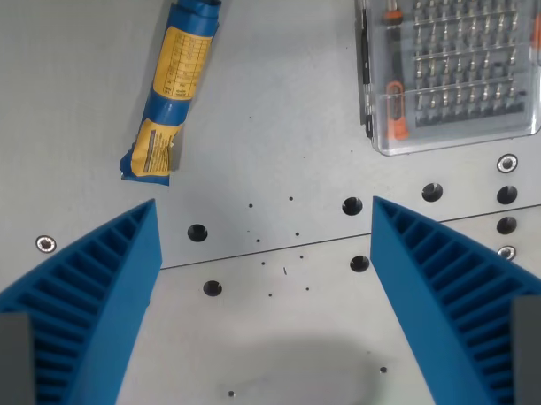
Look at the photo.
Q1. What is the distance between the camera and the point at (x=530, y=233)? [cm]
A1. 49.7 centimeters

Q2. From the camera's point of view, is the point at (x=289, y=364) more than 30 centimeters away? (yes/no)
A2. yes

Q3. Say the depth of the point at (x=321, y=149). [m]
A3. 0.455 meters

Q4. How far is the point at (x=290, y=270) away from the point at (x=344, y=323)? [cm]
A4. 8.4 centimeters

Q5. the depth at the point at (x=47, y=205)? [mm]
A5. 469 millimeters

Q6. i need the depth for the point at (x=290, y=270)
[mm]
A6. 507 millimeters

